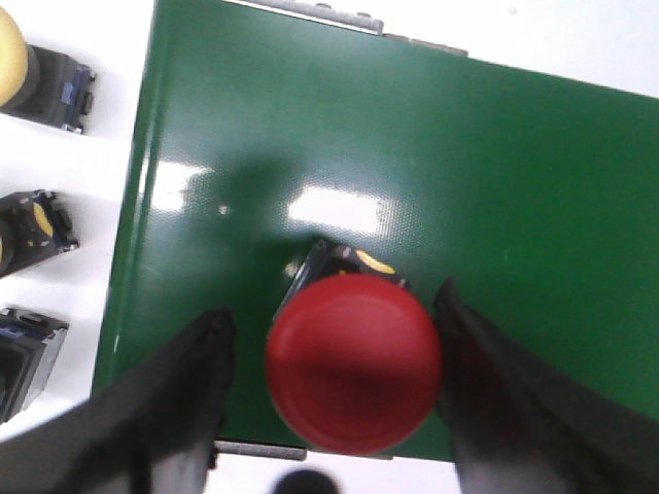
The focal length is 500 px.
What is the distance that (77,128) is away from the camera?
0.224 m

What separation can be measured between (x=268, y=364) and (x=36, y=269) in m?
0.175

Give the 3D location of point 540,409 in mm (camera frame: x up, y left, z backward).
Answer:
(-27, -31, -74)

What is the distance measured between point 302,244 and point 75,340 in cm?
13.1

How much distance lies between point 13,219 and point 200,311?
0.278ft

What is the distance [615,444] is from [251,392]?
0.138 metres

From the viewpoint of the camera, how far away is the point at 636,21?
0.874ft

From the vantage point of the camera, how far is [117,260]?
0.176 m

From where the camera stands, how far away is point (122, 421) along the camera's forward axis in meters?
0.071

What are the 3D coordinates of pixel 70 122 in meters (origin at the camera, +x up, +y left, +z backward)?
(0.043, 0.110, -0.215)

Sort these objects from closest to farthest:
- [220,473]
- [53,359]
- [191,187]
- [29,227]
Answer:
[191,187] → [29,227] → [53,359] → [220,473]

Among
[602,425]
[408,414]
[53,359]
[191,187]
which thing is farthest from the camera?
[53,359]

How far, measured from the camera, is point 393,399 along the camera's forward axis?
107 mm

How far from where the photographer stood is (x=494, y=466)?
89 mm

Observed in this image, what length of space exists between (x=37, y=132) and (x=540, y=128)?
0.704 feet

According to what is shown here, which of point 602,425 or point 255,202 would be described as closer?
point 602,425

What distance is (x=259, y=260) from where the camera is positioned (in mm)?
180

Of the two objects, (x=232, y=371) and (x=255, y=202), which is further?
(x=255, y=202)

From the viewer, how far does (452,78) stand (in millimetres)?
184

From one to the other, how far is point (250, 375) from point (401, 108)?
11.0cm

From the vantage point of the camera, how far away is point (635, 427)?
6.8cm

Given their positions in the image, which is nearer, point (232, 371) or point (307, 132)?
point (232, 371)

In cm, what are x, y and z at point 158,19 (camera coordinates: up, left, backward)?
(6.9, 5.8, -17.1)
